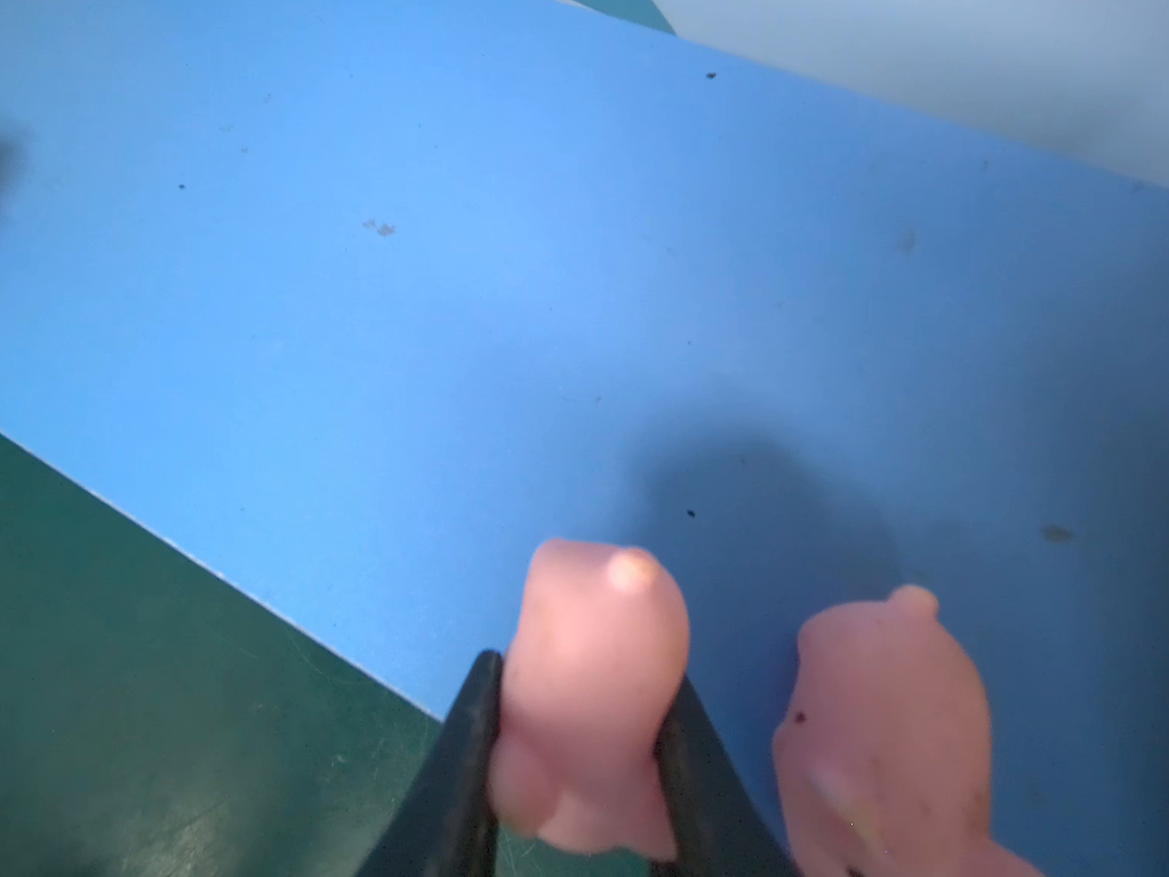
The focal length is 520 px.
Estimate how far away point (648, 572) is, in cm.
8.0
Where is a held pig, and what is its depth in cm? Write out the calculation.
Position in the image: (594, 657)
Edge pixels: (503, 690), (669, 705)
Span in pixels = sqrt((669 - 503)^2 + (705 - 690)^2) = 167 px
True span ≈ 2.6 cm
Distance = focal length * true span / span in pixels = 520 * 2.6 / 167 = 8.1 cm
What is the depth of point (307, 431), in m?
0.133
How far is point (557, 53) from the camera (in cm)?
17.7
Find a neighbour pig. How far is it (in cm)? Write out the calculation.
Position in the image: (885, 714)
Edge pixels: (778, 792), (990, 725)
Span in pixels = sqrt((990 - 778)^2 + (792 - 725)^2) = 222 px
True span ≈ 3.6 cm
Distance = focal length * true span / span in pixels = 520 * 3.6 / 222 = 8.4 cm
